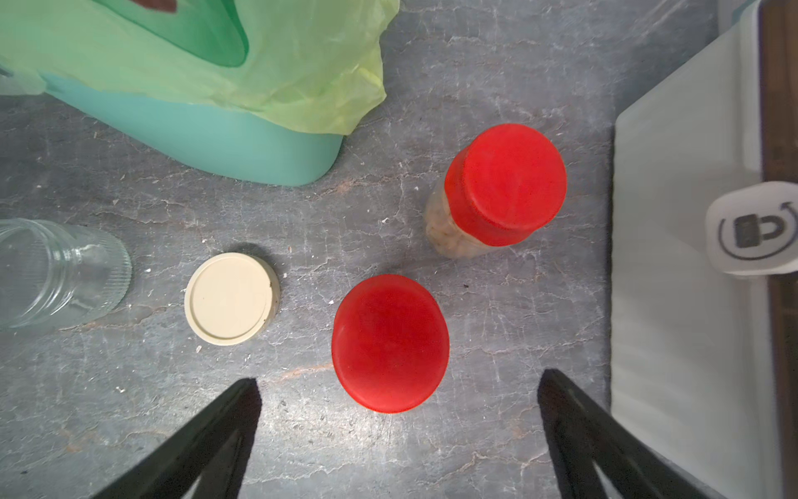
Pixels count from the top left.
Prompt: A hand sweeping in sideways from the left side of the frame would come level with which one first, the jar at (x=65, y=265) or the red lid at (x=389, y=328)?
Response: the jar

Prompt: Which side should I shove the jar from, left or right, so it slides out of the frame across the closer side edge?
Response: right

